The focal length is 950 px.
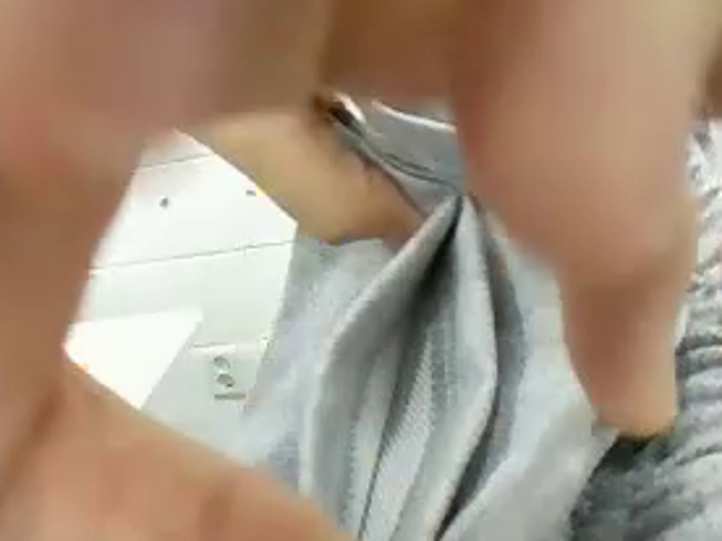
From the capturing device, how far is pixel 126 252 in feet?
5.778

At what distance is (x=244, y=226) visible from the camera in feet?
5.633

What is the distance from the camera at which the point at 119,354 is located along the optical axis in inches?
49.26

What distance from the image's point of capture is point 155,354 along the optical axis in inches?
48.64

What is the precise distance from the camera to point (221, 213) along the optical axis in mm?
1717

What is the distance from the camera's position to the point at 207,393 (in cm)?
182.1
